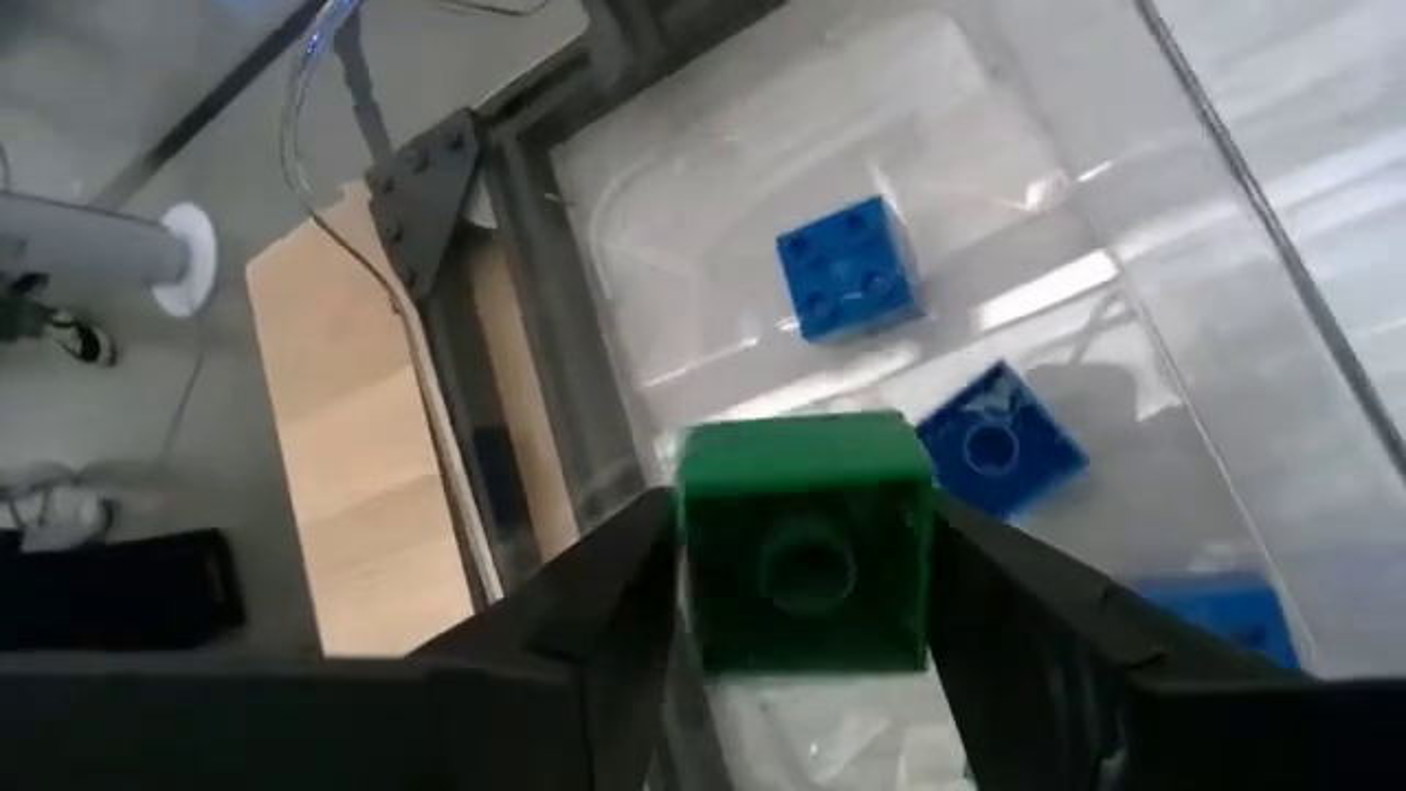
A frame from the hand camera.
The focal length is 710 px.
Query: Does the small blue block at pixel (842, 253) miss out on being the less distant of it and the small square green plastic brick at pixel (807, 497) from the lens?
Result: yes
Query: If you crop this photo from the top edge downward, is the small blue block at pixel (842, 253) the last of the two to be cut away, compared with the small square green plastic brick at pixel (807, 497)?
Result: no
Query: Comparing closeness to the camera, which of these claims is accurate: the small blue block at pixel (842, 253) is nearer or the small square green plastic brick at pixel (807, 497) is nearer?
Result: the small square green plastic brick is nearer
